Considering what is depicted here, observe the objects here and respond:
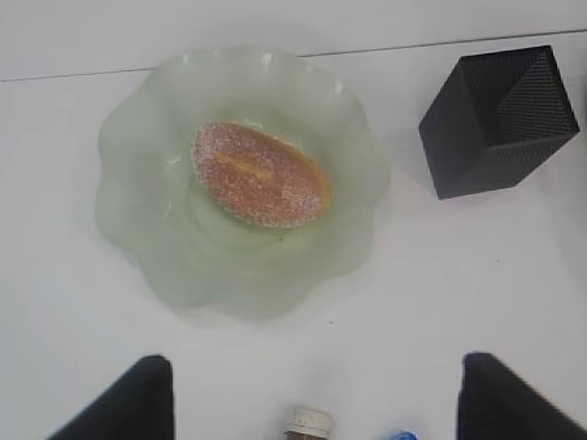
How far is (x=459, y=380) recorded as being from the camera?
0.494 meters

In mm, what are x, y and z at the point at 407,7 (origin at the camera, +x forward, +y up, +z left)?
(600, 198, -106)

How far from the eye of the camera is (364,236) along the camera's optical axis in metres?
0.473

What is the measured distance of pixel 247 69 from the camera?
20.28 inches

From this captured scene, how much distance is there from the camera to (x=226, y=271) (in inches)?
19.50

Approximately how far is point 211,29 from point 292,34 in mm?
73

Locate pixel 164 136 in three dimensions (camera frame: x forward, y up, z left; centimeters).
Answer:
(51.0, 6.6, 10.2)

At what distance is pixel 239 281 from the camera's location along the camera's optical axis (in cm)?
48.8

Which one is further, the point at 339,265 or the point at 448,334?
the point at 448,334

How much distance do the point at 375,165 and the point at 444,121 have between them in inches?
2.54

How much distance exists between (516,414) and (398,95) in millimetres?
501

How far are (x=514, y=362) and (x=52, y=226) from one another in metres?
0.380

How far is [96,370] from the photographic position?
476mm

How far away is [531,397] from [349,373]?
1.317 ft

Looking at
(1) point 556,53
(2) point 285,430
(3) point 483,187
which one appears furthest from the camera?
(1) point 556,53

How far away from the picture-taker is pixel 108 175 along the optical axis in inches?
18.41

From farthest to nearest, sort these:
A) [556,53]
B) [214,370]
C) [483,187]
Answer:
[556,53] → [483,187] → [214,370]

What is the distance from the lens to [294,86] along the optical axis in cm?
51.9

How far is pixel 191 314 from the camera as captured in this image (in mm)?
495

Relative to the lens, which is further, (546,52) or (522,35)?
(522,35)

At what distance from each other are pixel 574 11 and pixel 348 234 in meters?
0.334

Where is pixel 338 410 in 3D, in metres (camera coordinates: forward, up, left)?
(0.481, -0.144, -0.034)

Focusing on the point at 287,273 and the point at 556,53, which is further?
the point at 556,53
